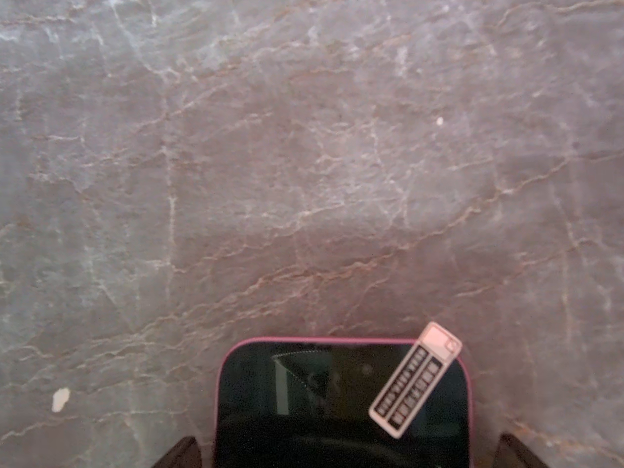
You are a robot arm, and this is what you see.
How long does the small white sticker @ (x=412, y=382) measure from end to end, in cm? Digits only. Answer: 3.0
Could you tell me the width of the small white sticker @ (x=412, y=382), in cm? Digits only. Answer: 1.1
